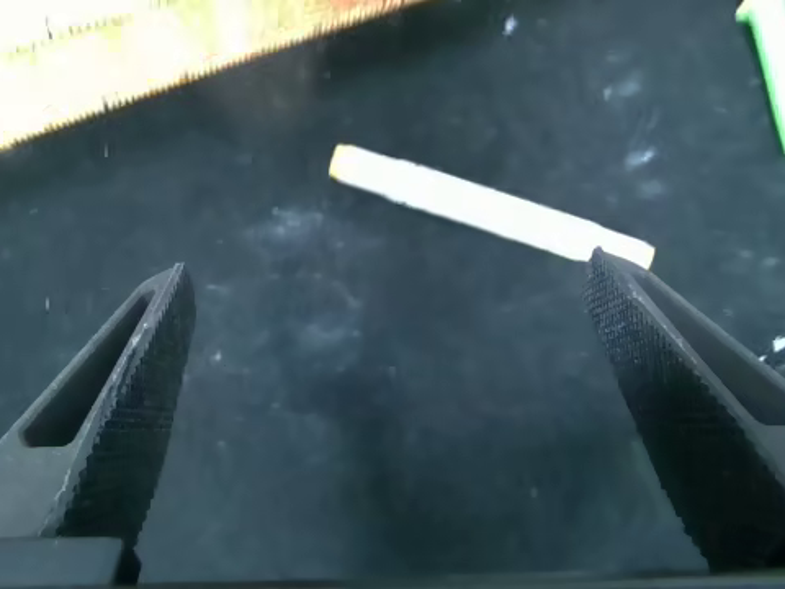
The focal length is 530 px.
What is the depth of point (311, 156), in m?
0.246
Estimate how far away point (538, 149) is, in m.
0.252
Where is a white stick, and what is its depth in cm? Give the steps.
Location: (401, 180)
Edges: (332, 159), (649, 262)
Span in the image = sqrt((649 - 332)**2 + (262 - 159)**2) = 333 px
Actual span ~ 15.3 cm
Distance from the camera = focal length * actual span / span in the image = 530 * 15.3 / 333 = 24.4 cm
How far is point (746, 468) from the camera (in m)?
0.073
